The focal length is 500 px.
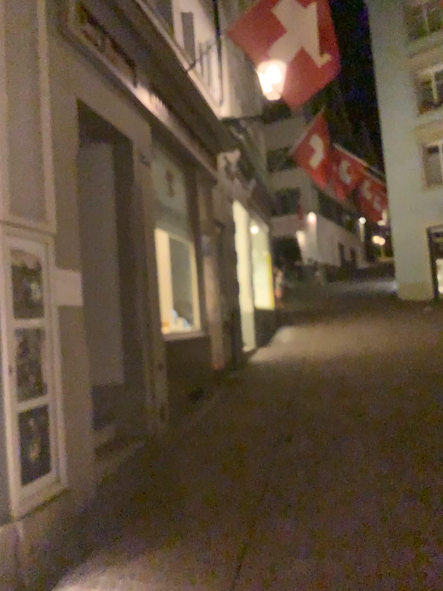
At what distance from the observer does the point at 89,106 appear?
4.49 m

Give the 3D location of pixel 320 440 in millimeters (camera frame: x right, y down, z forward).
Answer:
(925, 1402, 4629)

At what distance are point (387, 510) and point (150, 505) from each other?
1.62 meters

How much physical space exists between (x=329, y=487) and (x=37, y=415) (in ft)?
6.95

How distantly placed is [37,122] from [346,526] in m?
3.16

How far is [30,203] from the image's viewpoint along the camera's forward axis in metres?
3.00

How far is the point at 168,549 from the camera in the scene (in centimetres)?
298

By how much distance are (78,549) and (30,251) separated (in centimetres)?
181

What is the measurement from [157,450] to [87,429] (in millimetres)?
1047

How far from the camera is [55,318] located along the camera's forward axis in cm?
319

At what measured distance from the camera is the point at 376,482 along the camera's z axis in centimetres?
365

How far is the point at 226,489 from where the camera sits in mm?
3770

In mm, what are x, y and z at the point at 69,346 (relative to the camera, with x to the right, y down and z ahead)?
(-1028, 389, 3406)

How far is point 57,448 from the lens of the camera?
123 inches

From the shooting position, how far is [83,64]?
14.1 feet

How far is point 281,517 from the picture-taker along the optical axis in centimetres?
328

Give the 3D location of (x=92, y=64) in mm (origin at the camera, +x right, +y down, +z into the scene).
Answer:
(-1156, -2022, 4520)

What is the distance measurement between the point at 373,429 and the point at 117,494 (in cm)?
244
